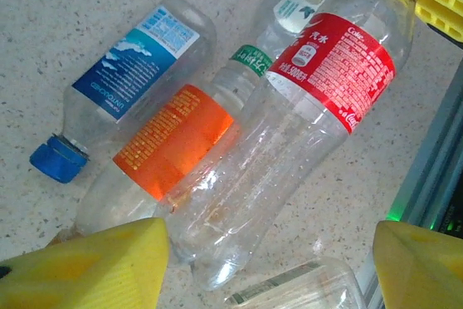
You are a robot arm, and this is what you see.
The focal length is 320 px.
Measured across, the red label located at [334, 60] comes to 5.7 cm.
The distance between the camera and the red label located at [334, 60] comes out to 17.1 cm.
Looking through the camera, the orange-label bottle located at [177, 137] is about 21.8 cm away.
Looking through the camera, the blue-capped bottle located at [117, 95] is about 21.9 cm away.
